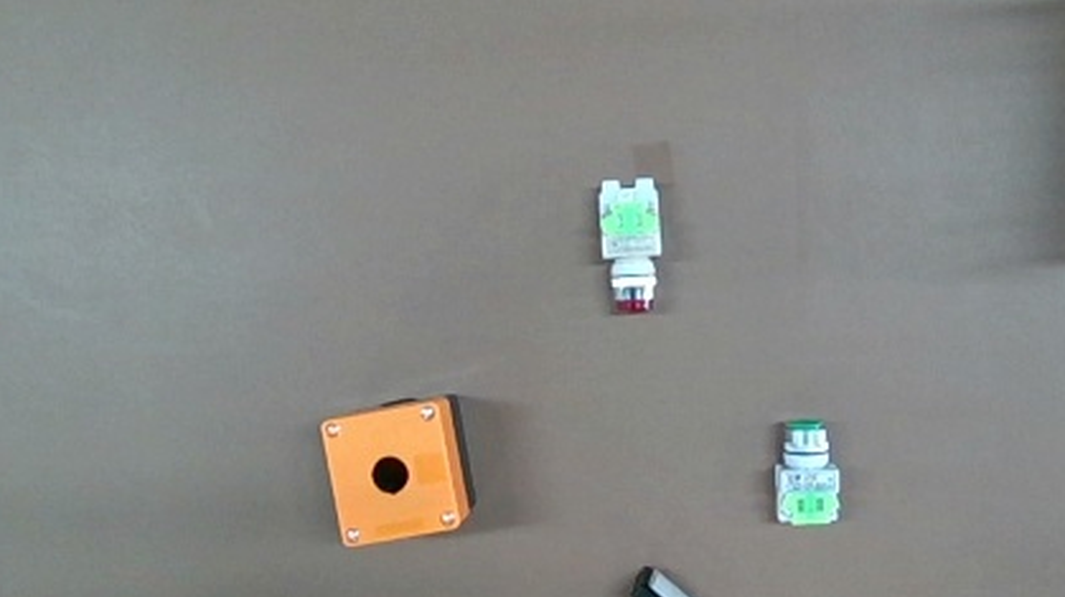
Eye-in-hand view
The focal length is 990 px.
The width of the orange box @ <400, 466> is 7.9 centimetres.
From the lens, the orange box @ <400, 466> is about 58.6 centimetres away.
